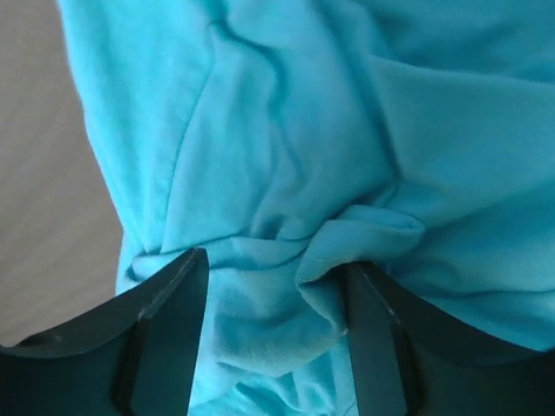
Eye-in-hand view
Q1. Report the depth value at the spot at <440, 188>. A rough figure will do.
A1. 12 centimeters.

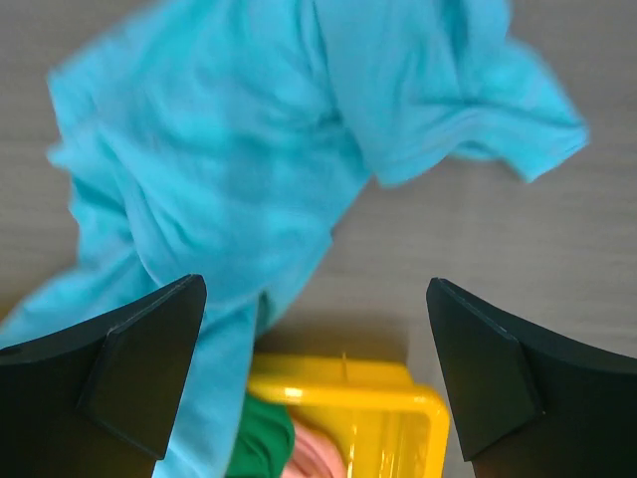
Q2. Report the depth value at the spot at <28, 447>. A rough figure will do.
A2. 6 centimeters.

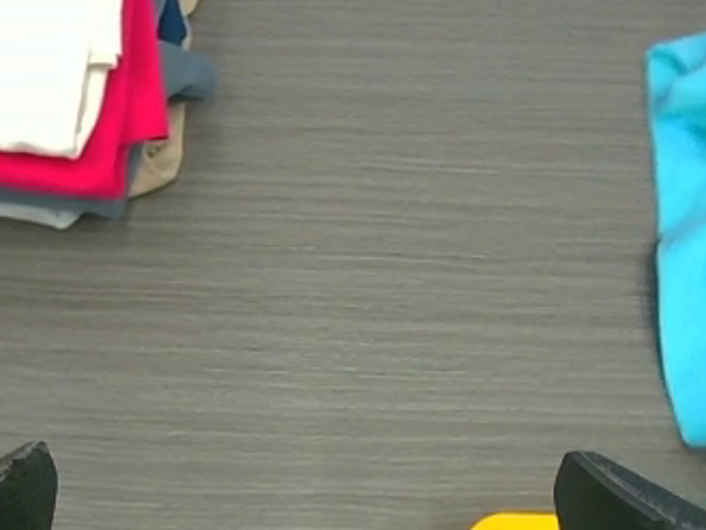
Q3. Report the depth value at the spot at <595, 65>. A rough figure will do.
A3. 58 centimeters.

